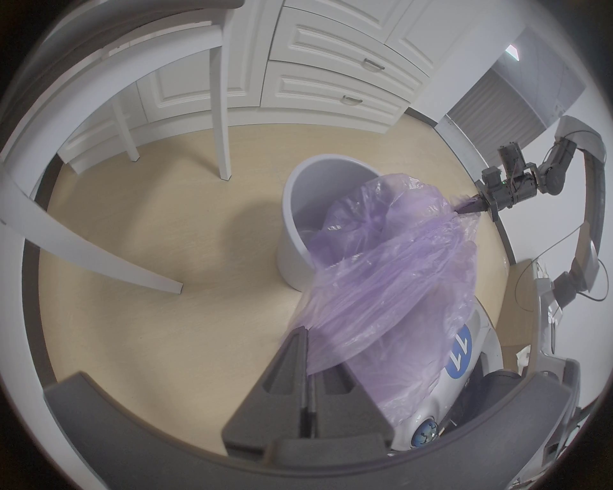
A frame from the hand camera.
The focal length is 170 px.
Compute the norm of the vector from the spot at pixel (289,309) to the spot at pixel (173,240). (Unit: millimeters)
Around 336 millimeters, point to point.
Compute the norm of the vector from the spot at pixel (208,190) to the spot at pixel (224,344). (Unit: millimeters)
Around 402 millimeters, point to point.
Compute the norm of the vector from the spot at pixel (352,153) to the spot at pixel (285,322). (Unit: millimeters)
Around 713 millimeters, point to point.
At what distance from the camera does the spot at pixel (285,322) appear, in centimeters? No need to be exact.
Somewhere near 36 centimeters.
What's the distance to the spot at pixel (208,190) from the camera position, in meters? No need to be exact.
The spot at pixel (208,190) sits about 0.42 meters away.
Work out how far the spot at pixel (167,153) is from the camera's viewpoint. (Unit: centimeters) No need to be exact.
It's 41 centimeters away.
